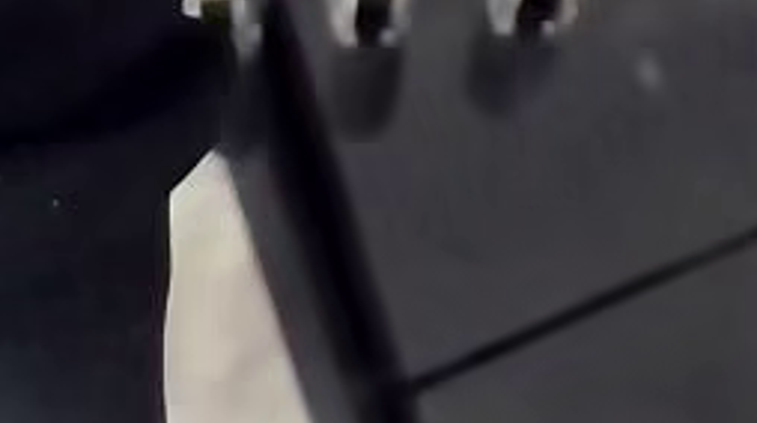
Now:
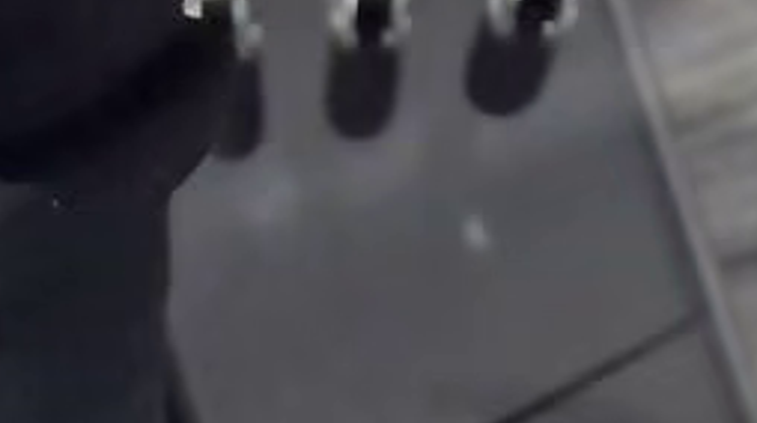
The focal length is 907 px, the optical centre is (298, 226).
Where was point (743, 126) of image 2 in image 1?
out of view
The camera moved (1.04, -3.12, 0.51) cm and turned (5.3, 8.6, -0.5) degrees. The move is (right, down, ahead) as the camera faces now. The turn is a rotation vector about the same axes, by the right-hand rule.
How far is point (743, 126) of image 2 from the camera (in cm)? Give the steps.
Same point in image 1: out of view, so can't triangulate
Depth by eye ≈ 68.9 cm
